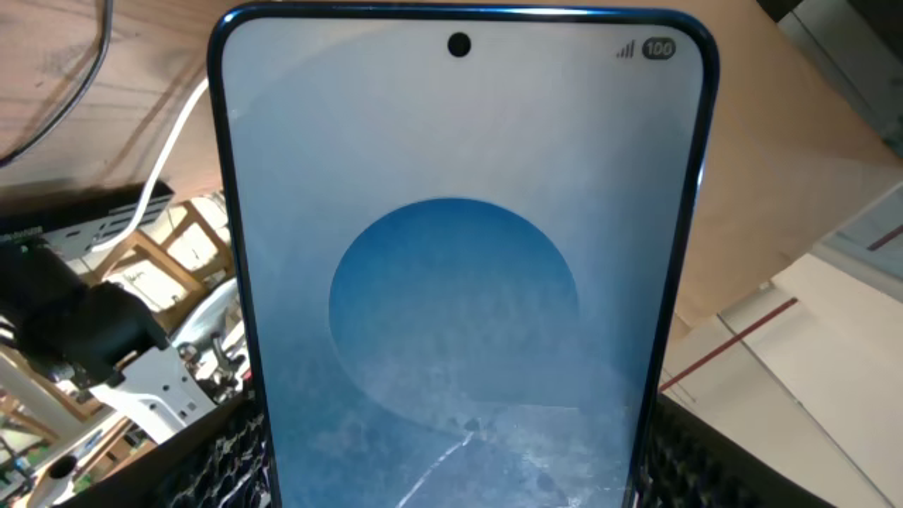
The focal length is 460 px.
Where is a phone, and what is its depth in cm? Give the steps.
Pixel: (462, 141)
Edge pixels: (236, 255), (682, 255)
Size in pixels = 682 − 236 = 446 px
Real size ≈ 7.6 cm
Depth = focal length × real size / size in pixels = 460 × 7.6 / 446 = 7.8 cm
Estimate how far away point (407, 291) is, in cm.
8.0
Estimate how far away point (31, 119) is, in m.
0.35
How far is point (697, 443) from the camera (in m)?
0.07
